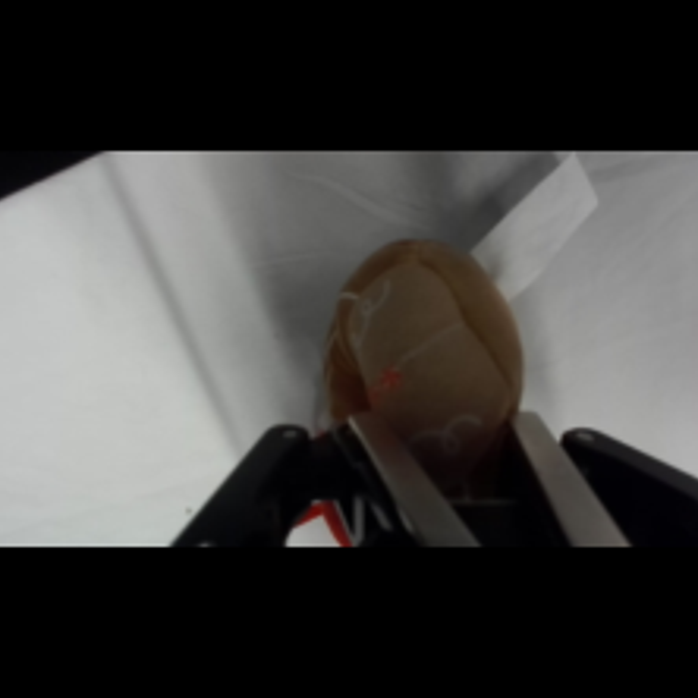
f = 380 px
Range to the spot at (224, 168)? Answer in a sentence.
The estimated depth of the spot at (224, 168) from the camera is 17.6 cm.
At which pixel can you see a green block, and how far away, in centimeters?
I don't see a green block.
Give the pixel coordinates of a pale strip.
(539, 224)
Measure the spot at (149, 202) to the spot at (168, 290), straight line. Answer in a sentence.
The Euclidean distance from the spot at (149, 202) to the spot at (168, 290) measures 4.2 cm.
